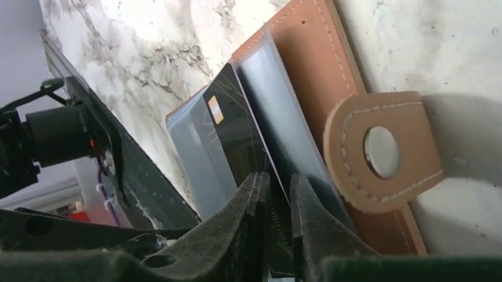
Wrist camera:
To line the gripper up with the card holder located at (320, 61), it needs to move 1.3 cm to the right.
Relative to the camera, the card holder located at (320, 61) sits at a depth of 12.3 cm.
